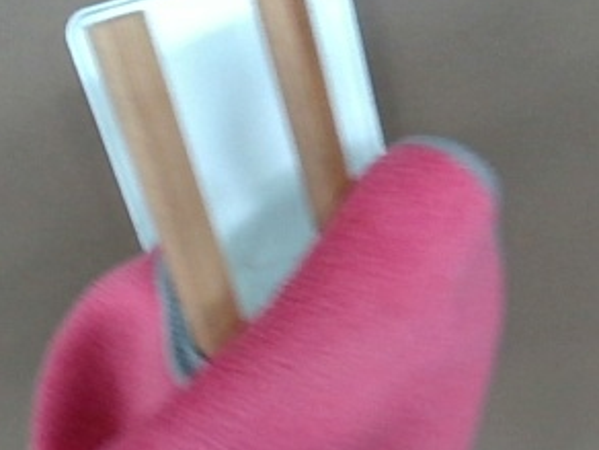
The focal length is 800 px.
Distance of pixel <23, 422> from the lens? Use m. Pixel <23, 422> sits about 0.357 m away.
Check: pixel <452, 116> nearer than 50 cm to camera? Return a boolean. True
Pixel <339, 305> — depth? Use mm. 210 mm, roughly.
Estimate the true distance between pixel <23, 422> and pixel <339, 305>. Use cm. approx 21.2 cm
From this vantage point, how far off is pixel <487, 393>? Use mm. Approximately 377 mm.
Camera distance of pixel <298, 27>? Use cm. 21.5 cm or so.
